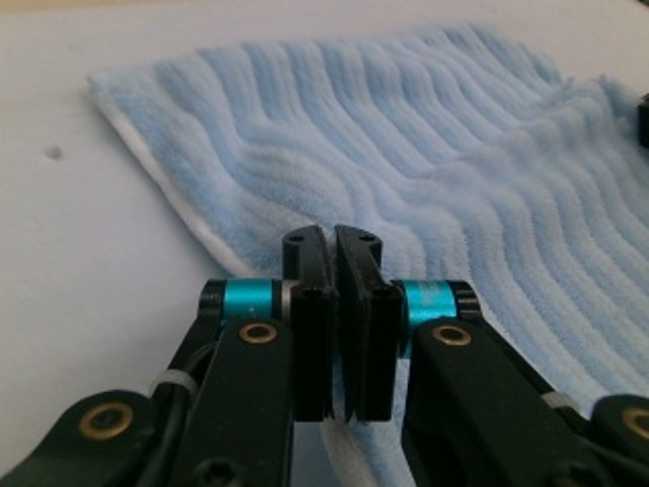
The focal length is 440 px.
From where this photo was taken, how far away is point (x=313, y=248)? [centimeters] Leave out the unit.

9.5

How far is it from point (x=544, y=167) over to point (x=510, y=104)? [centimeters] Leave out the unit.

4.9

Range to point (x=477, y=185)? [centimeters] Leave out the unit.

19.0

